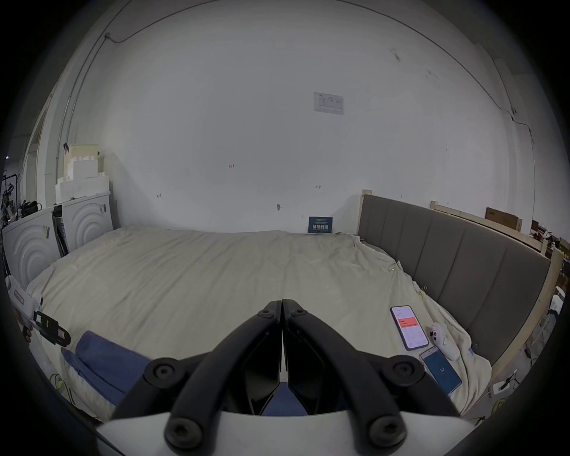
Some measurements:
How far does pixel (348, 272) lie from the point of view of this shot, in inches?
25.2 in
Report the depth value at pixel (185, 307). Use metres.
0.411 m
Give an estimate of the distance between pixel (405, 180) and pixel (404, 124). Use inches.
19.3 in
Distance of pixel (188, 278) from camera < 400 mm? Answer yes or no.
No
